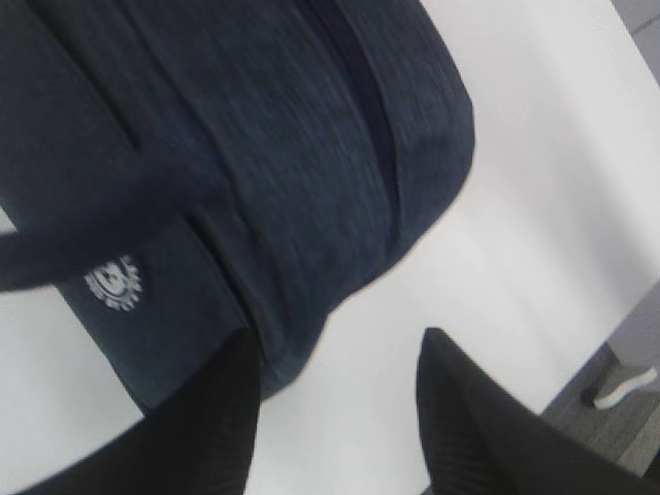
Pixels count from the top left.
[request] From where the camera stands, is the surface at (506, 323) or the surface at (576, 74) closer?
[reply] the surface at (506, 323)
[request] What is the distance between the surface at (532, 142) and the surface at (576, 74), measured point to point? Report lengths in millimeters.
[reply] 117 mm
[request] How far apart, point to point, are the surface at (482, 400) and the surface at (494, 142)? Report lengths in millimeters.
[reply] 410 mm
[request] Say the depth of the surface at (494, 142). Report lengths in millimeters.
[reply] 461 mm
